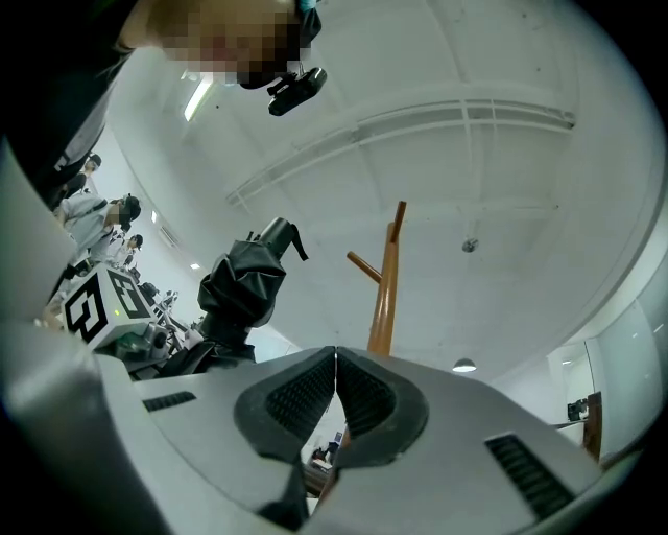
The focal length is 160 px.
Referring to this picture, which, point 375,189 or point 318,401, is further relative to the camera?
point 375,189

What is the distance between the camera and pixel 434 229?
216.9cm

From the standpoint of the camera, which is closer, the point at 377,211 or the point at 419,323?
the point at 377,211

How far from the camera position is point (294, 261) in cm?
385.8

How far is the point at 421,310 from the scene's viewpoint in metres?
3.443

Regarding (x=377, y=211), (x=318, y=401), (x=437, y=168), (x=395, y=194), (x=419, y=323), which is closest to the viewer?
(x=318, y=401)

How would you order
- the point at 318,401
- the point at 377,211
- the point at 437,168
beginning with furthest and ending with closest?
the point at 377,211 → the point at 437,168 → the point at 318,401

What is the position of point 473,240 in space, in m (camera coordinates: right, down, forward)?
(1.542, -0.291, 1.426)

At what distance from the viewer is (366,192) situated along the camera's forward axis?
7.150 feet

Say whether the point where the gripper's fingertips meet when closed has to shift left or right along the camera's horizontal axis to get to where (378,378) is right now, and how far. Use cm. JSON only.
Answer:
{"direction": "right", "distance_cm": 2.7}

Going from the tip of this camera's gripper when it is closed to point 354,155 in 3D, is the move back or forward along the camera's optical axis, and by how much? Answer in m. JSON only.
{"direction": "forward", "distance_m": 1.722}

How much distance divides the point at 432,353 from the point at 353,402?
623.8 centimetres

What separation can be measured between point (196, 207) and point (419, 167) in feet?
13.759

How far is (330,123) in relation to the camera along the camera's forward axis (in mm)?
1504

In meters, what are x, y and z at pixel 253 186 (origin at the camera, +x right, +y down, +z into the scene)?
(-1.524, -1.482, 2.536)

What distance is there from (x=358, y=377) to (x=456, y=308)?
4063 mm

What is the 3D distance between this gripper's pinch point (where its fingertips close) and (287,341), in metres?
6.283

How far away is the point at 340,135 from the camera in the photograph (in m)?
1.586

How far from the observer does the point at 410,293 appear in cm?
324.8

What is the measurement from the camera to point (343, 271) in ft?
11.662

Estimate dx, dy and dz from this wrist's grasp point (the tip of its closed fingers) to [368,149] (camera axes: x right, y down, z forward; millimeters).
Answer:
(432, -1547, 1619)

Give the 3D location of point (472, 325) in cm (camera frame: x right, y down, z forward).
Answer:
(340.0, 146.2, 306.4)

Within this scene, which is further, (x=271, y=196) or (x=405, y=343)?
(x=405, y=343)

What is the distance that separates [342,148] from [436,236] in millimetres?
1887

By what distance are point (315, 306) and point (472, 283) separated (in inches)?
160.89

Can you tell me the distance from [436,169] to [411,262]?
5.363 ft

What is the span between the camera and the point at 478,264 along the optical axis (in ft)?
7.195
